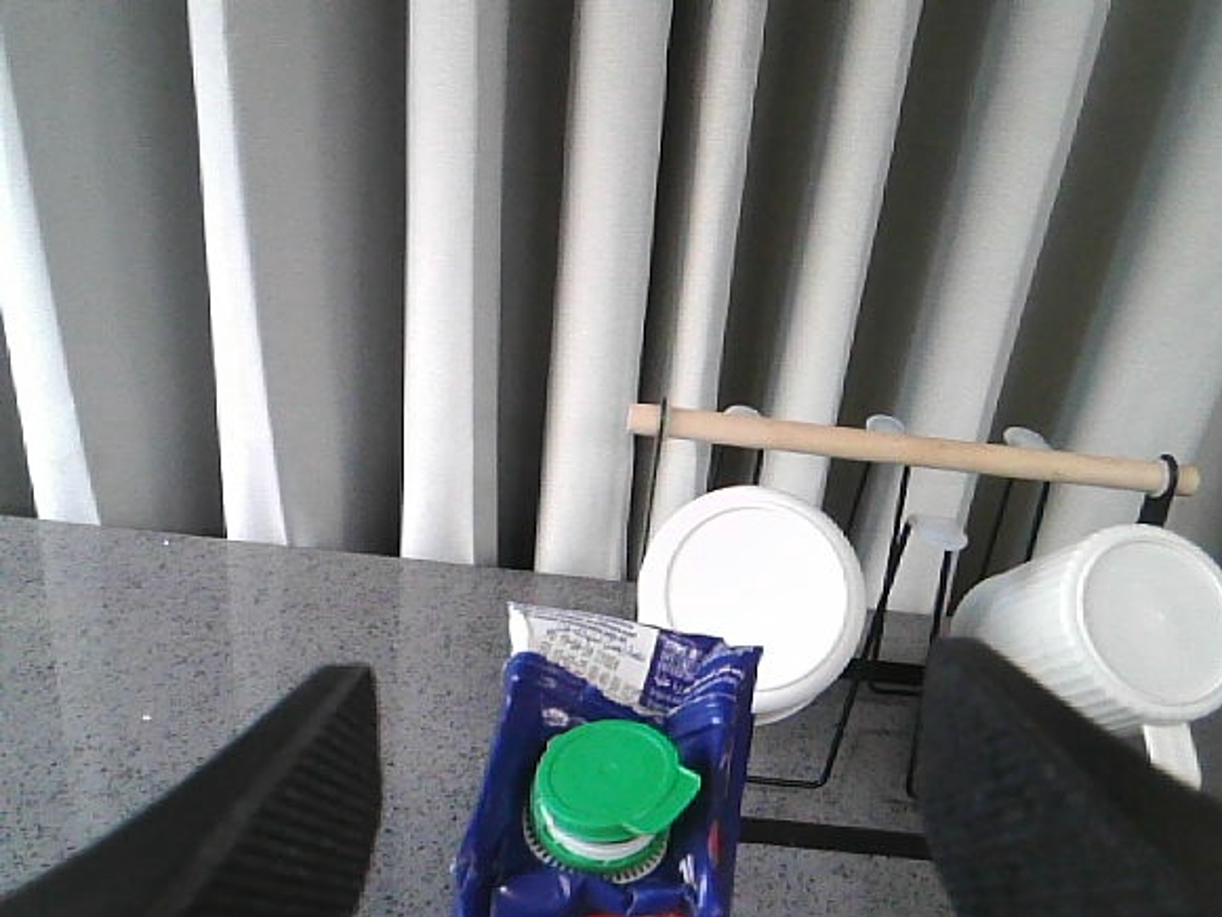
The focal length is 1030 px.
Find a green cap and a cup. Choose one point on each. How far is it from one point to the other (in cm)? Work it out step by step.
Green cap: at (611, 783), depth ≈ 21.8 cm
Cup: at (1124, 621), depth ≈ 38.8 cm
Gap in the image plane ≈ 18.1 cm
Depth gap = 38.8 − 21.8 = 17.0 cm
Straight-line distance = √(gap in the image plane² + depth gap²) = √(18.1² + 17.0²) = 24.8 cm
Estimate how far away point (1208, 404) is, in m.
0.57
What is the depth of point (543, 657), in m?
0.24
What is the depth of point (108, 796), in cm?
45.1
